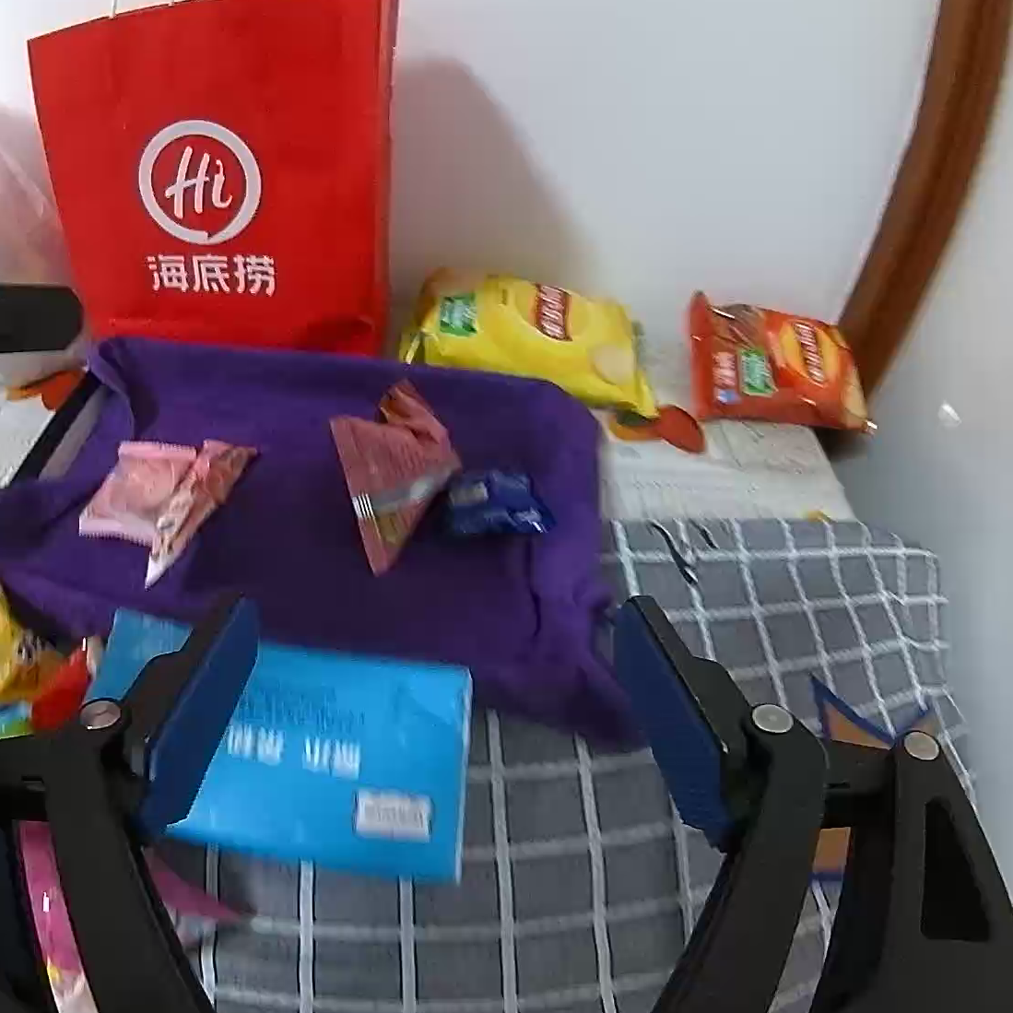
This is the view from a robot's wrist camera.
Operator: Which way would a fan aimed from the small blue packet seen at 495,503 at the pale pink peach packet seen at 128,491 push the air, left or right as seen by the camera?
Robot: left
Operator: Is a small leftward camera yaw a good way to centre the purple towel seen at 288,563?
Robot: yes
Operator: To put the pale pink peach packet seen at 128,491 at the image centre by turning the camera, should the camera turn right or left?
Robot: left
